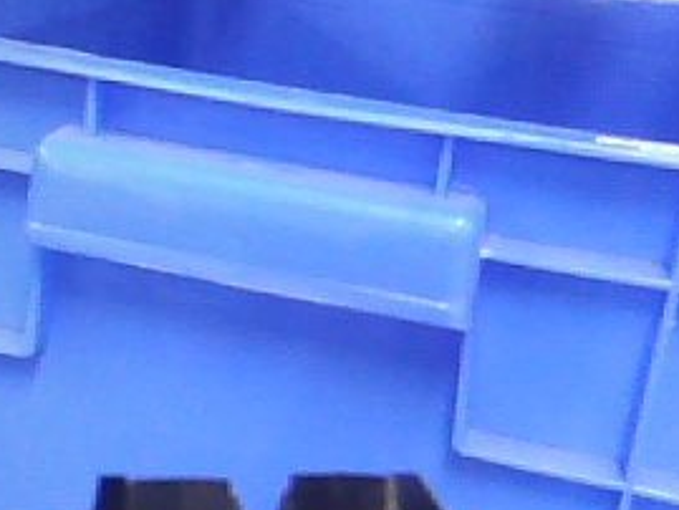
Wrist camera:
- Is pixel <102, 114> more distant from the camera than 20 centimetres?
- yep
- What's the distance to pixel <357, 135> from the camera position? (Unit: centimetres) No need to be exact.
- About 28 centimetres.
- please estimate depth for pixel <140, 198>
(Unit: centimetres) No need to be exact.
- Approximately 28 centimetres.
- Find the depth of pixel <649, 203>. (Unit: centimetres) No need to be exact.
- Roughly 27 centimetres.
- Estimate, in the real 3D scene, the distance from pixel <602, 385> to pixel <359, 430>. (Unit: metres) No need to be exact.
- 0.06 metres or so.
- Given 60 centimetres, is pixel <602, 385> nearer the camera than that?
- yep
